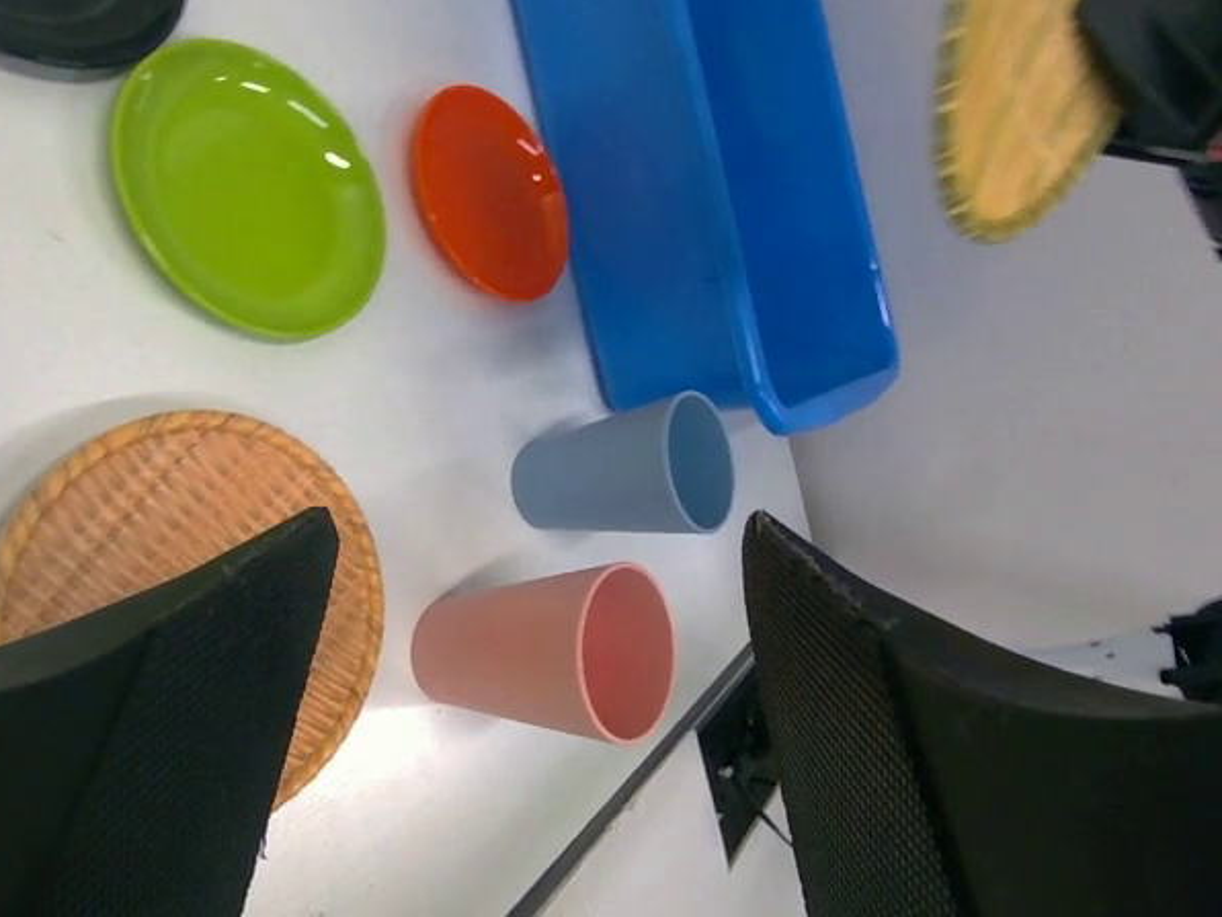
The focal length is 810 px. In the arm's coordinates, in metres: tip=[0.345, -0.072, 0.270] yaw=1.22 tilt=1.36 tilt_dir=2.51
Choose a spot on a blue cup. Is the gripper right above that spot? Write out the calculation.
Blue cup: pixel (650, 466)
Spot straight below the gripper: (39, 610)
Error right in the picture ≈ 0.262 m
Error up in the picture ≈ 0.101 m
Picture right, in the arm's axes = (cos(yaw), sin(yaw)) = (cos(1.22), sin(1.22)) = (0.344, 0.939)
Picture up, in the arm's axes = (-sin(yaw), cos(yaw)) = (-0.939, 0.344)
Move = error right × picture right + error up × picture up = 0.262 × (0.344, 0.939) + 0.101 × (-0.939, 0.344) = (-0.005, 0.281) m
New position = tip + move = (0.345, -0.072) + (-0.005, 0.281) = (0.340, 0.209) m
Length of the move = √((-0.005)² + 0.281²) = 0.281 m
Lined up (within 0.02 m)? 0.281 ≥ 0.02, so no
